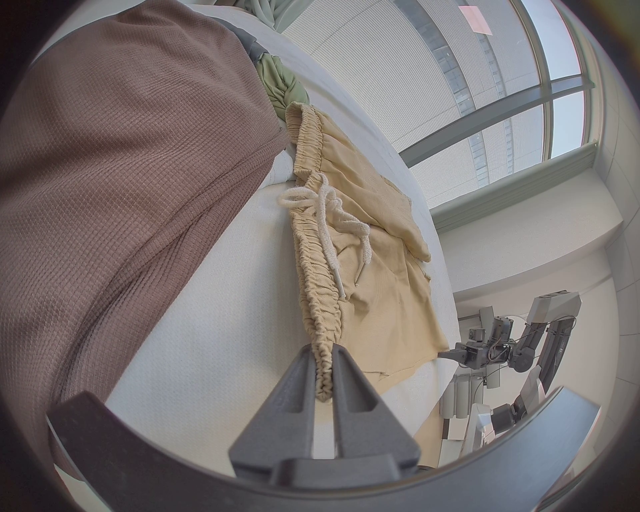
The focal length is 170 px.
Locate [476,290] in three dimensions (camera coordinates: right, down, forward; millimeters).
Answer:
(1833, 397, 1555)

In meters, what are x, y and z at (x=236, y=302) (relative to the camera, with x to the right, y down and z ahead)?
(-0.052, 0.029, 0.100)

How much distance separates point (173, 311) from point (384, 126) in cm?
156.0

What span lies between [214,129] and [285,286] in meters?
0.12

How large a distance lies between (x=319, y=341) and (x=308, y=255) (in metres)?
0.05

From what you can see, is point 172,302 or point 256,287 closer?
point 172,302

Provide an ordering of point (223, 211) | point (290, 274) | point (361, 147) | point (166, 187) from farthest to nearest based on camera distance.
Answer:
point (361, 147) > point (290, 274) > point (223, 211) > point (166, 187)

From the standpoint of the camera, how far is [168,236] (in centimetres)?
6.8

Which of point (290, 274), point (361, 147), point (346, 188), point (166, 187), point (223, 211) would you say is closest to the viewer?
point (166, 187)

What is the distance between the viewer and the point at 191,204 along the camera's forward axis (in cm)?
7.9

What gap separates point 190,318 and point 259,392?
0.206 feet

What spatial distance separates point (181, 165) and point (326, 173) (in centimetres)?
13.8

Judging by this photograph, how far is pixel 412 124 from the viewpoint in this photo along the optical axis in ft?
3.44

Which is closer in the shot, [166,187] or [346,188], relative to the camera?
[166,187]

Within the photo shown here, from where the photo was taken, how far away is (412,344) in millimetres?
254

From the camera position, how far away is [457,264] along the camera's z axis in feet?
5.52

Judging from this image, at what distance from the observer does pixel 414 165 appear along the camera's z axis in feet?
4.24

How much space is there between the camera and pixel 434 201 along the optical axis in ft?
5.32

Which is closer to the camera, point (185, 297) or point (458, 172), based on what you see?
point (185, 297)

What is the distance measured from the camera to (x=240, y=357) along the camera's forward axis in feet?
0.29

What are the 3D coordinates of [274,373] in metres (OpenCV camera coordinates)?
(-0.030, 0.079, 0.100)

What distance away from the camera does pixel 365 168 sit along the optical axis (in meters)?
0.24

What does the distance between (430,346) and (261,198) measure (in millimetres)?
431
